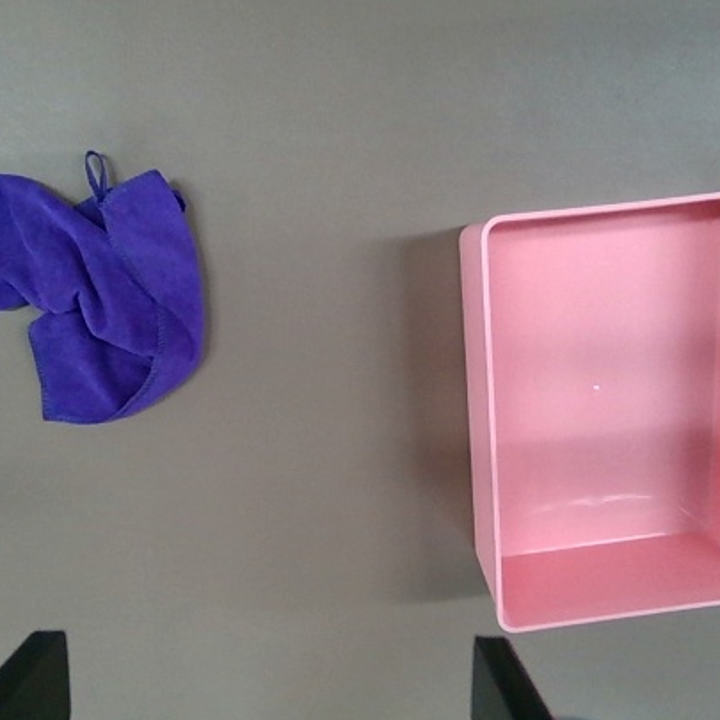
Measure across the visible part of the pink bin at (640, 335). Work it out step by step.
Actual span ≈ 33.0 cm
Edges: (643, 202), (664, 610)
Apparent span = √((664 - 643)² + (610 - 202)²) = 409 px
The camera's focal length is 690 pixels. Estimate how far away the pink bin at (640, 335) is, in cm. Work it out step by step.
Depth = focal length × actual span / apparent span = 690 × 33.0 / 409 = 55.7 cm
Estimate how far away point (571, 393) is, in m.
0.59
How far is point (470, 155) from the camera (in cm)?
54.1
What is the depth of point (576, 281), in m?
0.57
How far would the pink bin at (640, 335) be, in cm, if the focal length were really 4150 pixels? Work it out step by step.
Depth = focal length × actual span / apparent span = 4150 × 33.0 / 409 = 334.8 cm
